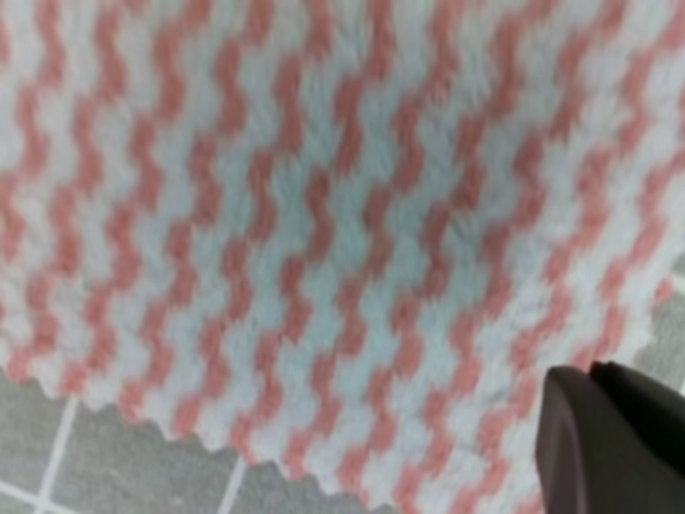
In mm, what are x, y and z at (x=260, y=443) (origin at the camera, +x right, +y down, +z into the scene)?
(-18, 43, 166)

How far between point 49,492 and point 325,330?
8.8 cm

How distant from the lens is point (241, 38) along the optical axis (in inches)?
5.60

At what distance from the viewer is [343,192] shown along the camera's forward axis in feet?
0.506

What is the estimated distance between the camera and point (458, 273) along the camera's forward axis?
0.508ft

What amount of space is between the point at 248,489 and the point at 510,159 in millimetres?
105

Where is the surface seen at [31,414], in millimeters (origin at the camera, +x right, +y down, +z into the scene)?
(-79, 36, 172)

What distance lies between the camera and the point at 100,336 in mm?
164

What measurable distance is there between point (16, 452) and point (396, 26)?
5.70 inches

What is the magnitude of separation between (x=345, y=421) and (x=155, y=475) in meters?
0.053

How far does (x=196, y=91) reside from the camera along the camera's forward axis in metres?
0.147

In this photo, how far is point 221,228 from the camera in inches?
6.21

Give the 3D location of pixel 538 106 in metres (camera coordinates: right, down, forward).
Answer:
(0.046, -0.037, 0.144)

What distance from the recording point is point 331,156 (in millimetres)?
152

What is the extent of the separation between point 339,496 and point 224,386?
0.135 feet

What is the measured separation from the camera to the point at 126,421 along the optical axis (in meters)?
0.169

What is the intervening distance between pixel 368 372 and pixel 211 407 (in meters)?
0.041

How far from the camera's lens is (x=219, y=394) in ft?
0.539
